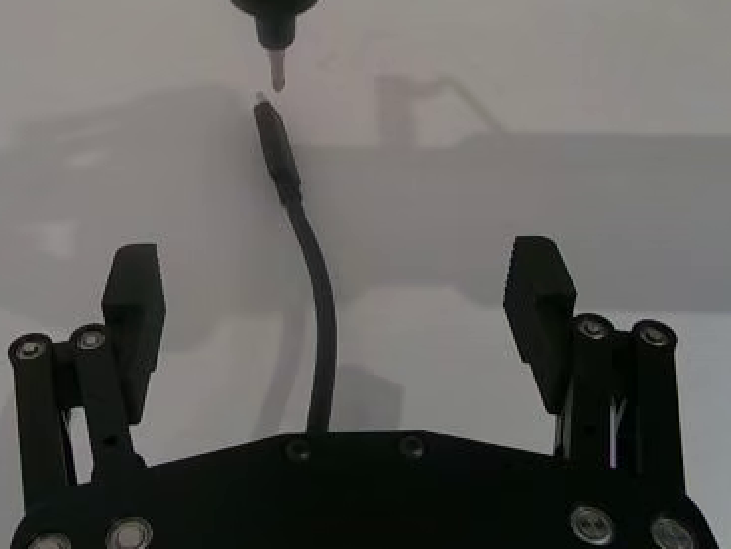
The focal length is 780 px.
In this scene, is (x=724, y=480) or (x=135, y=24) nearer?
(x=724, y=480)

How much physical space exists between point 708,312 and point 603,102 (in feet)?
0.28

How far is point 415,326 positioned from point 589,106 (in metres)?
0.12

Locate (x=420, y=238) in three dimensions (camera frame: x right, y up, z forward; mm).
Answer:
(17, 11, 242)

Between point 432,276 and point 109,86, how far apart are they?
0.421ft

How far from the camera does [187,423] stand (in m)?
0.20

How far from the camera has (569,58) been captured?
295mm

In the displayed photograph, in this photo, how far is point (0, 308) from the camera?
0.697 feet

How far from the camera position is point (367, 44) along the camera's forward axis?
285mm

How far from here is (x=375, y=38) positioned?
286mm

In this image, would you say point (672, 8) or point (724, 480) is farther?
point (672, 8)

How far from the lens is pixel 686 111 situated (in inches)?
11.34

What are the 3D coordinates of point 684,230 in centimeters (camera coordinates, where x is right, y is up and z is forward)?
(10.2, 1.4, 25.8)

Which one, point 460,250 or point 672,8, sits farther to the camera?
point 672,8

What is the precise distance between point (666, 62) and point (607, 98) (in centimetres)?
3.6

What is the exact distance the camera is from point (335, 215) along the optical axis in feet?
0.80

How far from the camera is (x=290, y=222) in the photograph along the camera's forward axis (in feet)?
0.79

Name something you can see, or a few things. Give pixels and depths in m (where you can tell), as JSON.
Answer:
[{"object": "plug", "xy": [270, 121], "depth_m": 0.258}, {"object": "cable", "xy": [325, 310]}]
